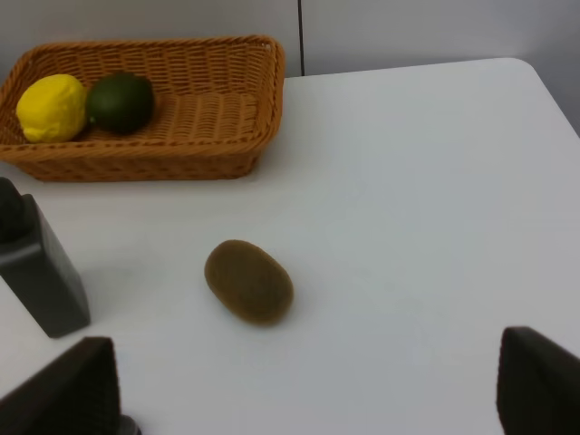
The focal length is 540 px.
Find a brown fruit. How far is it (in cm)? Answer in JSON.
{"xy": [249, 282], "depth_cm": 42.6}
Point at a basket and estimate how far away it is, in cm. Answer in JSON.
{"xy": [200, 119], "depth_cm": 64.1}
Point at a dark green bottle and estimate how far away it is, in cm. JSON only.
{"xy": [36, 266], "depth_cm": 38.1}
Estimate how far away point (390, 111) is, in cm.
63.3
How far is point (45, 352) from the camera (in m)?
0.44
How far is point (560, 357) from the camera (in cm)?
10.0
